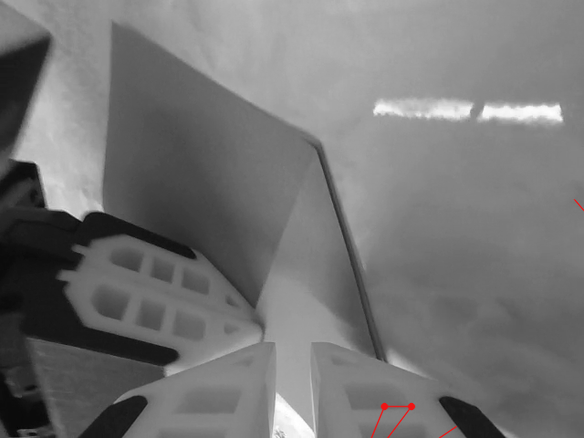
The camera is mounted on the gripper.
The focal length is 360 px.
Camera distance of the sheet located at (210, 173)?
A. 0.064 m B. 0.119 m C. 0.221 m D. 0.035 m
B
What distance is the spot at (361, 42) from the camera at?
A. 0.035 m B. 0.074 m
B
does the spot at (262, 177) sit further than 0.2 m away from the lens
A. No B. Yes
A
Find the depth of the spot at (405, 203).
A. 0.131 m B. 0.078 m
B
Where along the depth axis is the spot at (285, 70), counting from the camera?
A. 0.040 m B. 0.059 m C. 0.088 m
C
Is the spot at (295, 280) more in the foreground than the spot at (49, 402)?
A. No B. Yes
A
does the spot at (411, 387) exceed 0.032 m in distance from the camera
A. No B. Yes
B
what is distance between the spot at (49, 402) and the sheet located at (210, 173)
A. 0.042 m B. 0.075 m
B
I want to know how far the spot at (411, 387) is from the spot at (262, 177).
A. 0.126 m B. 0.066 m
B
